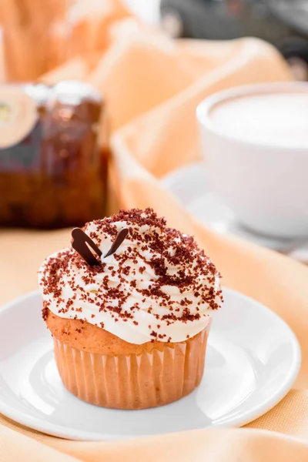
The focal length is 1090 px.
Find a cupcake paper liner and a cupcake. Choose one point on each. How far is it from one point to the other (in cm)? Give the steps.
Cupcake paper liner: pixel (134, 374), depth ~ 45.0 cm
Cupcake: pixel (131, 312), depth ~ 43.5 cm
Offset in the image plane ~ 2.7 cm
Depth offset = 45.0 - 43.5 = 1.5 cm
Straight-line distance = sqrt(offset in the image plane**2 + depth offset**2) = sqrt(2.7**2 + 1.5**2) = 3.1 cm
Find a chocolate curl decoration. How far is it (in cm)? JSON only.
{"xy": [88, 242], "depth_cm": 44.7}
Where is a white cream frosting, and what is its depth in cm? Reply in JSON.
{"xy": [134, 277], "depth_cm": 44.4}
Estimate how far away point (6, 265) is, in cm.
57.9
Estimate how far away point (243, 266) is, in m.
0.552
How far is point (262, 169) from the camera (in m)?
0.568
